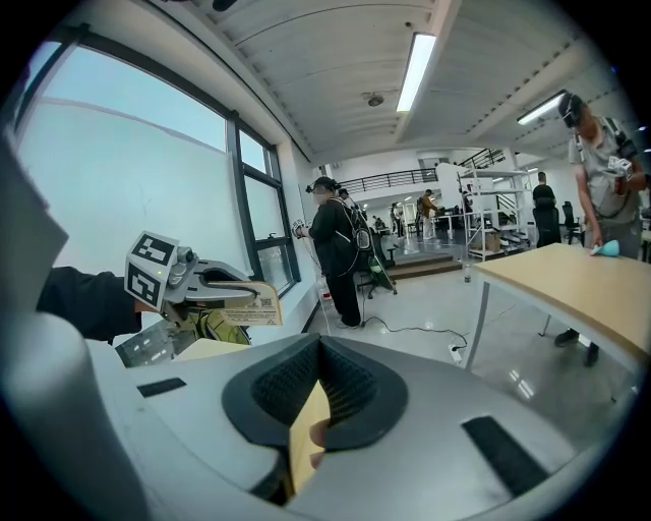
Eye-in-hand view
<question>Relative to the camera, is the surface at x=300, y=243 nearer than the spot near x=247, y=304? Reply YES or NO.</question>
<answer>NO</answer>
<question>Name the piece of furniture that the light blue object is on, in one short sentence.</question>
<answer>The light blue object is on the table with the light wooden top.</answer>
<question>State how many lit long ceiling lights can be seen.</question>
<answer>Two.</answer>
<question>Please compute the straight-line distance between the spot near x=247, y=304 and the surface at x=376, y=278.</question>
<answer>around 7.6 feet</answer>
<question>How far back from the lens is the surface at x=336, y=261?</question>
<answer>around 4.4 feet</answer>
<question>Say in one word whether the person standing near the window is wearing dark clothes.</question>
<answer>Yes.</answer>
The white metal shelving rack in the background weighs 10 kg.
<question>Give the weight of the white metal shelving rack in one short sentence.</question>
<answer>The white metal shelving rack weighs 10 kg.</answer>
